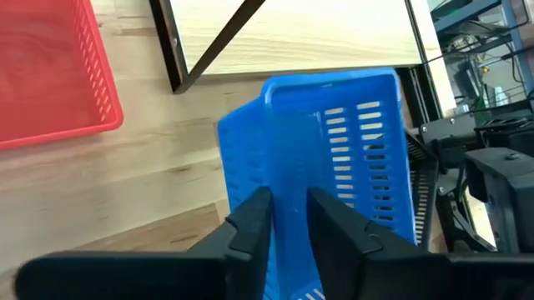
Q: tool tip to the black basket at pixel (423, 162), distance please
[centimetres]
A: The black basket at pixel (423, 162) is 40.2 cm away.
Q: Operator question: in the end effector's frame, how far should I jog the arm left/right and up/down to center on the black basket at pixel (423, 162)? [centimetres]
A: Aligning the claw with the black basket at pixel (423, 162) in the gripper's frame takes 23.8 cm right and 10.7 cm down.
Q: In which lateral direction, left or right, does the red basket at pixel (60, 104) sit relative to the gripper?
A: Left, I think.
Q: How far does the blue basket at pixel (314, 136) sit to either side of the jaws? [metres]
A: Probably 0.015 m right.
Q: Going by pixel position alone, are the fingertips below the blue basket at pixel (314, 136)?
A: Yes.
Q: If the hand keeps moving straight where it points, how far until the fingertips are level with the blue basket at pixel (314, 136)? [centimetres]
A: 5.2 cm from the fingertips.
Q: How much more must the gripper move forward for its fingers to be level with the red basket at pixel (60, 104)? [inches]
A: Something like 5.0 in.
